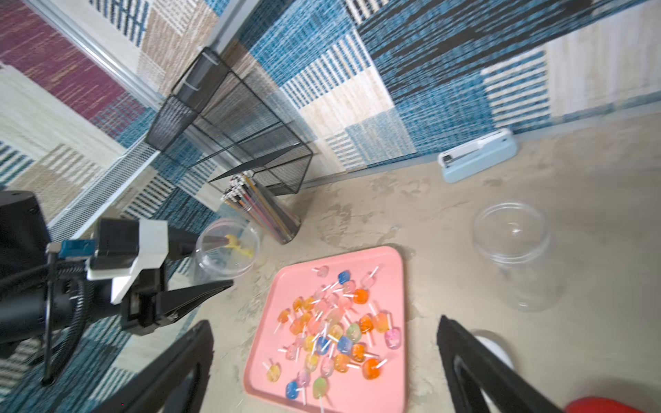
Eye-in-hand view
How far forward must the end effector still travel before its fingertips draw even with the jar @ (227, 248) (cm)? Estimated 14.7 cm.
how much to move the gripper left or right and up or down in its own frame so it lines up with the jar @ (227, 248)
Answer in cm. Move the gripper 11.2 cm to the left and 6.8 cm down.
